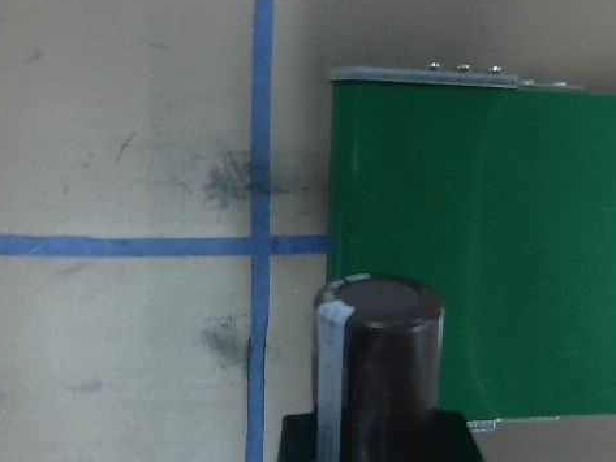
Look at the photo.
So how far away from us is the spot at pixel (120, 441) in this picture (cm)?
33.0 centimetres.
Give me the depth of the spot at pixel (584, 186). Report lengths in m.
0.274 metres.
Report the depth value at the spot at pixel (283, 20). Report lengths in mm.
317 millimetres.
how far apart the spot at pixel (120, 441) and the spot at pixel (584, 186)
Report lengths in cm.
27.2 centimetres.
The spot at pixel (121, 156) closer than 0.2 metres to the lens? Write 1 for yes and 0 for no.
0
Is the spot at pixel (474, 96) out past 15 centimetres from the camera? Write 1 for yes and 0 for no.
1
